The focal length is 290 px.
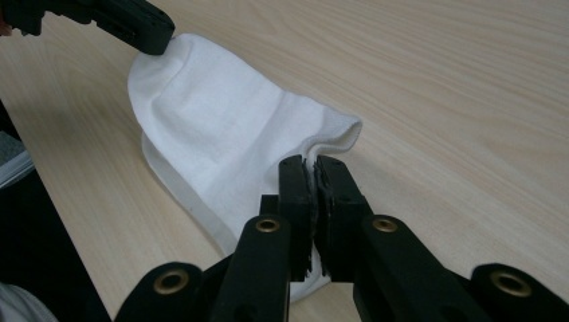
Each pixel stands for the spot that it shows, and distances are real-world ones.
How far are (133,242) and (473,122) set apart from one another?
0.810ft

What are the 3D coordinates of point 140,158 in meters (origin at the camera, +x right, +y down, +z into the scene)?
(-0.113, -0.002, 0.230)

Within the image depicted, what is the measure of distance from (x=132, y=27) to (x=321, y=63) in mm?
145

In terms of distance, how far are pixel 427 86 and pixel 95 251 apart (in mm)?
267

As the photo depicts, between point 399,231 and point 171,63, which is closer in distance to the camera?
point 399,231

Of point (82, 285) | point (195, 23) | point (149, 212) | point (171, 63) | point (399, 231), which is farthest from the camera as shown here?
point (195, 23)

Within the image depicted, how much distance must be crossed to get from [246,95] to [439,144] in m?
0.133

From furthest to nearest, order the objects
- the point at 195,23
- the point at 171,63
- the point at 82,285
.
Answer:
the point at 195,23
the point at 82,285
the point at 171,63

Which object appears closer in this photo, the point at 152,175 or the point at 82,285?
the point at 152,175

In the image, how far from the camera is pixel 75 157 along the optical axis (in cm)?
24.1

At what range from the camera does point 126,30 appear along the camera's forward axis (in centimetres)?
17.5

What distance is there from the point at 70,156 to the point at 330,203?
9.91 inches

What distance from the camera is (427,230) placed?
170mm

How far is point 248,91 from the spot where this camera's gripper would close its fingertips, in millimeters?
87

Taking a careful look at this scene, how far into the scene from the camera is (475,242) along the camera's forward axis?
0.163m

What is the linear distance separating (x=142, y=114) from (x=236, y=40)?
14.3 centimetres

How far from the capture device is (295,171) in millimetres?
96

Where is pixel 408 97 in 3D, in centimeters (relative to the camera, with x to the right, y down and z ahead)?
(9.5, -4.9, 22.0)

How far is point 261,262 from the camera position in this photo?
0.195ft

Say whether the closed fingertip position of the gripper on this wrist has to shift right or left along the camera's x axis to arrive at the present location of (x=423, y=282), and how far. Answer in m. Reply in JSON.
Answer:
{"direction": "right", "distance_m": 0.017}

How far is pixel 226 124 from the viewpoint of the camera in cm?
17.2

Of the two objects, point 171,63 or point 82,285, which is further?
point 82,285

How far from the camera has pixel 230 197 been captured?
152 millimetres

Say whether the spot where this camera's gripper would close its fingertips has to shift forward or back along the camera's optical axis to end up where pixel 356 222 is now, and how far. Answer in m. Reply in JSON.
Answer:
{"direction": "back", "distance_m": 0.036}

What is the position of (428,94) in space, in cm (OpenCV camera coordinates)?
(10.9, -5.1, 21.8)

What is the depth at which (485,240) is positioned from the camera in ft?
0.535

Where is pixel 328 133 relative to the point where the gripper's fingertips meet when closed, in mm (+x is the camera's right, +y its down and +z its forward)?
(9, -20, 8)
